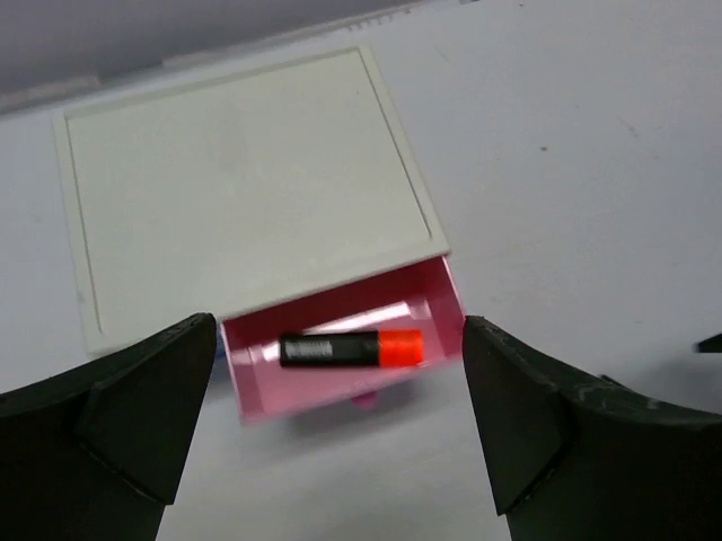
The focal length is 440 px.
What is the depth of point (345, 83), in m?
0.313
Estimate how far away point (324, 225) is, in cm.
28.3
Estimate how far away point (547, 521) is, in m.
0.085
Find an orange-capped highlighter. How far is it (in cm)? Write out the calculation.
Location: (367, 348)
Edges: (280, 349), (422, 349)
Apparent span = 422 − 280 = 142 px
Actual span ≈ 10.4 cm
Distance = focal length × actual span / apparent span = 440 × 10.4 / 142 = 32.2 cm
